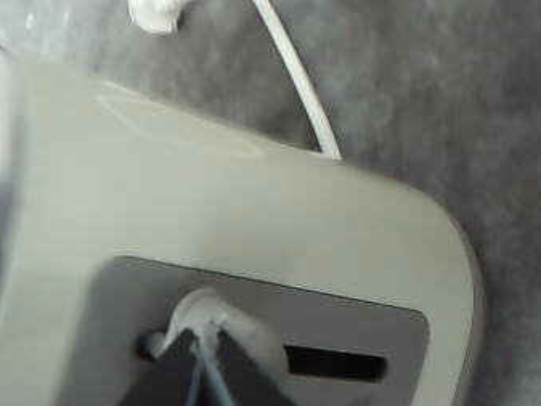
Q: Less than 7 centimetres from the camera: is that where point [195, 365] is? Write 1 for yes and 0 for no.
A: 0
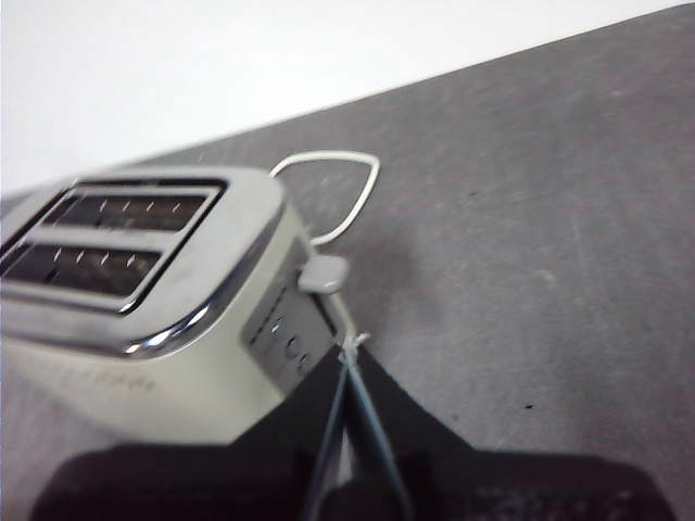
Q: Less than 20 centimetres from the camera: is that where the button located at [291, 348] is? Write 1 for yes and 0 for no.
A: 0
